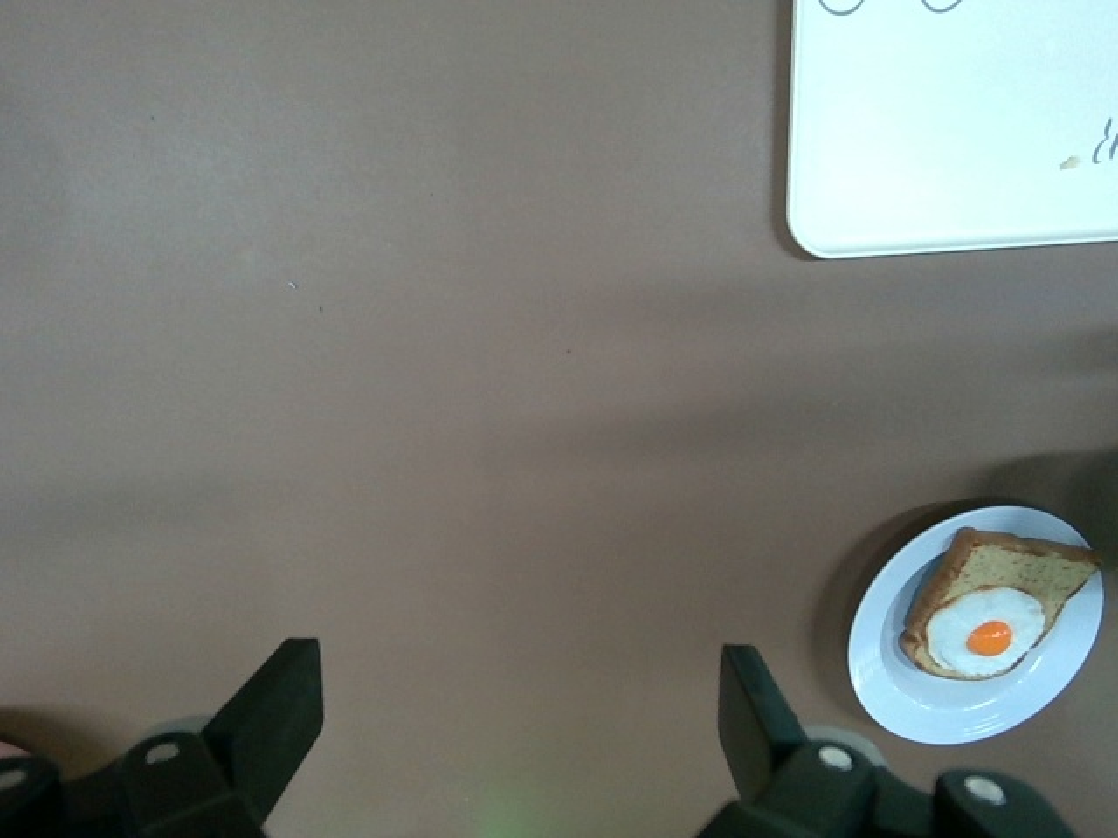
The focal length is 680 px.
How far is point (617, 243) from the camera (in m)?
0.464
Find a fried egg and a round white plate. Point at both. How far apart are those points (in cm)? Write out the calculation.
Fried egg: pixel (984, 629), depth ~ 53.3 cm
Round white plate: pixel (926, 707), depth ~ 57.0 cm
Difference across the image ~ 8.2 cm
Depth difference = 57.0 - 53.3 = 3.7 cm
Distance = sqrt(difference across the image**2 + depth difference**2) = sqrt(8.2**2 + 3.7**2) = 9.0 cm
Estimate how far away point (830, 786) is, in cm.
9.9
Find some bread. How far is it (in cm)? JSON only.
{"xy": [1050, 571], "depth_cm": 52.2}
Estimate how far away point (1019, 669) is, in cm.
57.7
